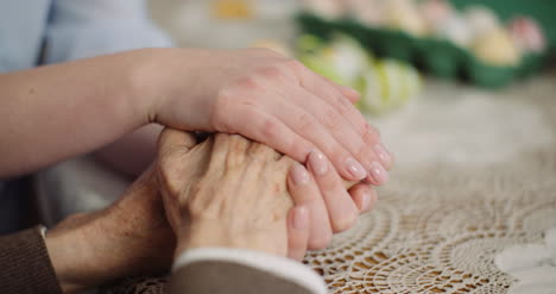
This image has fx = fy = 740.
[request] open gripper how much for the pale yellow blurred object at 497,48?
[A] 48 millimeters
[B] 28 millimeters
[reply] A
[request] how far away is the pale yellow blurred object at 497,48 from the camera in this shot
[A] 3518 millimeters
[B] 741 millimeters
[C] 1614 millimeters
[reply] B
